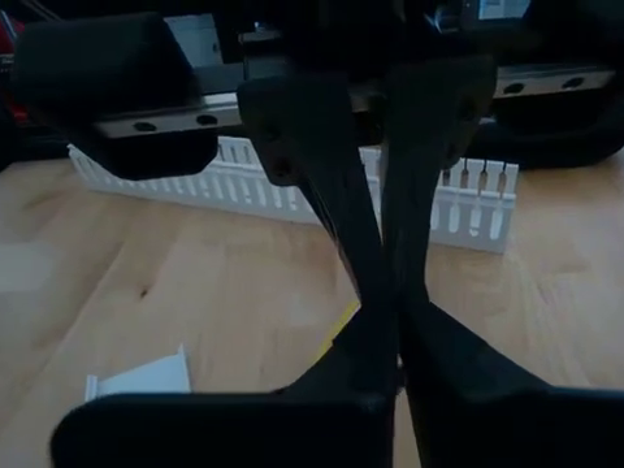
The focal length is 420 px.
The point at [252, 87] and the point at [545, 349]: which is further from the camera? The point at [545, 349].
Q: distance between the point at [545, 349] and the point at [391, 194]? Answer in centimeters. Around 16.6 centimeters.
How far does the camera sit from the point at [321, 155]? Answer in centimeters. Around 12.3 centimeters.
Tell me if the point at [211, 96] is beyond 20 centimeters from the camera. (Y/N) N.
How far from the camera would you say the point at [391, 194] is? Answer in centimeters. Around 12.2 centimeters.
How long would a straight line from the point at [252, 87] to the point at [429, 99] be? Answer in centimeters. Around 5.1 centimeters.
Estimate depth: the point at [590, 66]. Answer in centimeters. Around 13.4 centimeters.
